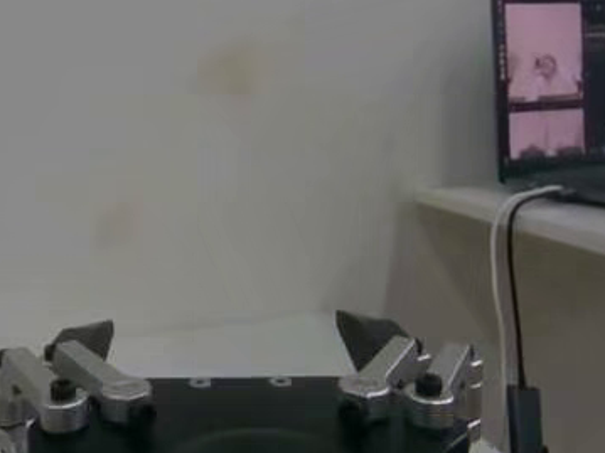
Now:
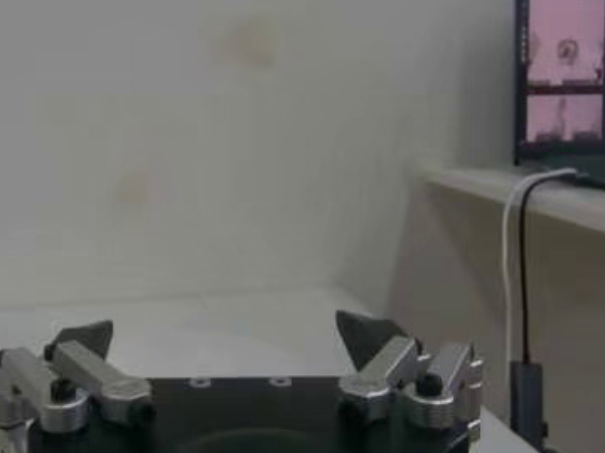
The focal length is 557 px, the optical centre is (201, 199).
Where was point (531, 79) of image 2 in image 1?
[512, 97]
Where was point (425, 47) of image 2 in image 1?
[405, 69]
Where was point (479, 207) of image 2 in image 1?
[467, 228]
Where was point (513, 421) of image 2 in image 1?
[512, 451]
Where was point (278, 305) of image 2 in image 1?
[270, 334]
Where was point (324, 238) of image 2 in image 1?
[314, 263]
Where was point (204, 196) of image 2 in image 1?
[191, 226]
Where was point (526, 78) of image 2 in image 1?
[507, 95]
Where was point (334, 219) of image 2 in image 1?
[323, 244]
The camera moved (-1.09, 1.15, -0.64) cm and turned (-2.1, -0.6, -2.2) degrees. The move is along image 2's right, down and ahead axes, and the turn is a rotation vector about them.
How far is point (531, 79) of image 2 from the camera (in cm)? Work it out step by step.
In image 1: (512, 97)
Lens distortion: small
With the camera's turn undone = (512, 97) rotated by (2.1, 0.6, 2.2) degrees = (526, 87)
Shift in y = 87 − 79 = 8 px, too small to triangulate
Depth ≈ 70.2 cm
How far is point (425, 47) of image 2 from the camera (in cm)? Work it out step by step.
In image 1: (405, 69)
Lens distortion: small
With the camera's turn undone = (405, 69) rotated by (2.1, 0.6, 2.2) degrees = (419, 55)
Shift in y = 55 − 47 = 8 px, too small to triangulate
Depth ≈ 75.2 cm
